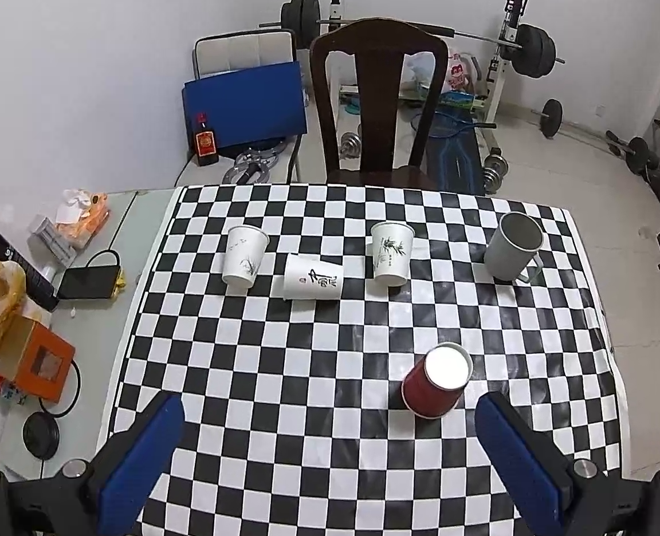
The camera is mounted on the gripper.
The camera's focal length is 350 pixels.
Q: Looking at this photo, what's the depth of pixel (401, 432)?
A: 43.0 centimetres
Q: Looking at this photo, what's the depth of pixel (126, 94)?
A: 78.3 centimetres
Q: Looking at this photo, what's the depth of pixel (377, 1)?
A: 160.4 centimetres
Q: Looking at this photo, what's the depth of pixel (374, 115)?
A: 102.0 centimetres
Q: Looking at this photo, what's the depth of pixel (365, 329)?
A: 51.7 centimetres
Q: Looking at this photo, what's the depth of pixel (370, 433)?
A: 43.1 centimetres
